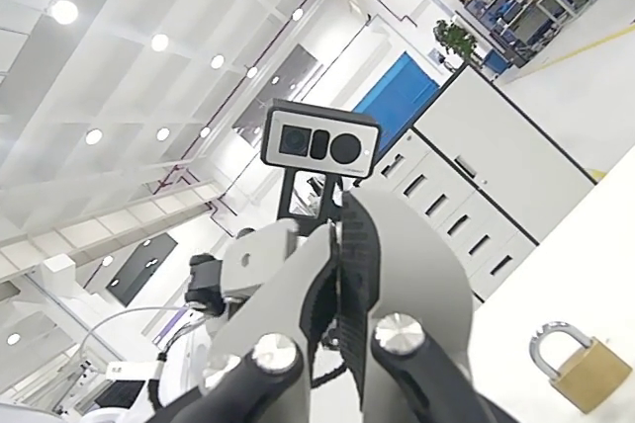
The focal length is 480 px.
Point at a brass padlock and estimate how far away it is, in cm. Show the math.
Location: (591, 373)
Edge pixels: (554, 387), (595, 339)
Size in the image = √((595 - 554)² + (387 - 339)²) = 63 px
Real size ≈ 4.1 cm
Distance = focal length · real size / size in the image = 480 · 4.1 / 63 = 31.2 cm
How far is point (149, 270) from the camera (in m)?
5.743
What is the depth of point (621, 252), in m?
0.405
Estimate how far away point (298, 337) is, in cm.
9.4
